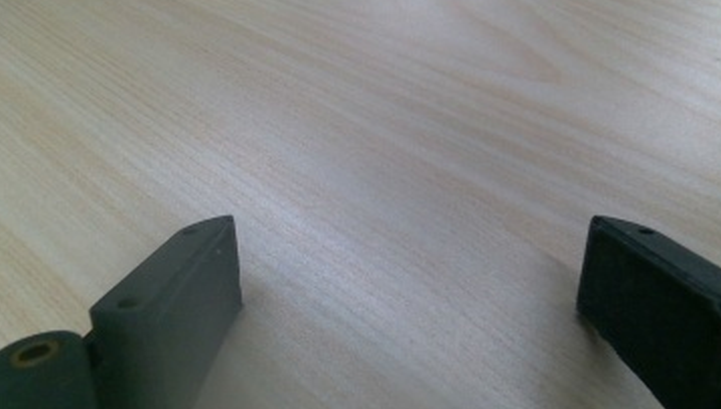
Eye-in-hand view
- In this picture, how far from the camera is the surface at (377, 208)? In mm, please. Write numbers in words.
- One hundred sixteen millimetres.
- Pick the nearer of the surface at (689, 343) and the surface at (427, 75).
- The surface at (689, 343).
- From where the camera stands, is the surface at (532, 105) or the surface at (256, 27) closer?
- The surface at (532, 105).
- Quick one: depth of the surface at (258, 222)? In mm, please. Write numbers in words.
- One hundred fifteen millimetres.
- Along the viewing direction, how far away is the surface at (643, 158)? In mm, please. Write numbers in words.
- One hundred twenty-two millimetres.
